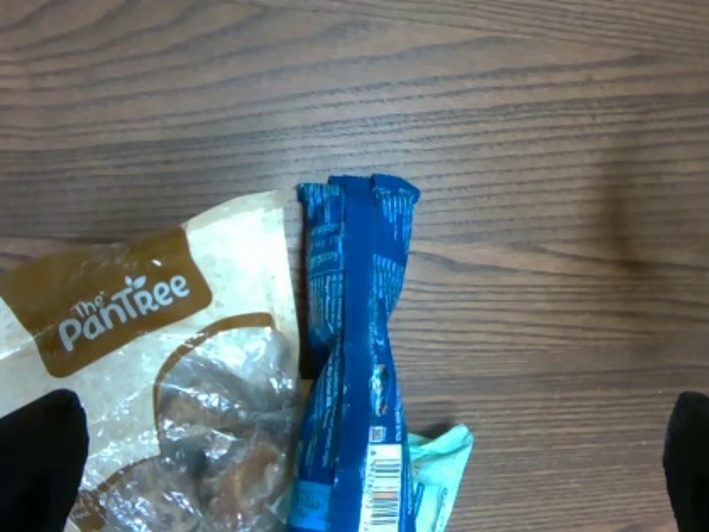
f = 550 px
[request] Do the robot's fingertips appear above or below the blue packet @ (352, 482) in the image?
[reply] above
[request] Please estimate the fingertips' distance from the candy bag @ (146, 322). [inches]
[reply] 6.3
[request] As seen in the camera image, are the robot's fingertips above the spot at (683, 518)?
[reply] yes
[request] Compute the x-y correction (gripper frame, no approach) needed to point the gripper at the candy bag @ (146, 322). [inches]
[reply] left by 3.6 / down by 2.4
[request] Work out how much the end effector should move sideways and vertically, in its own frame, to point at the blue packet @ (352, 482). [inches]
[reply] left by 0.2 / down by 4.3
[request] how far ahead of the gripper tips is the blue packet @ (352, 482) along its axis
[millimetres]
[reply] 76
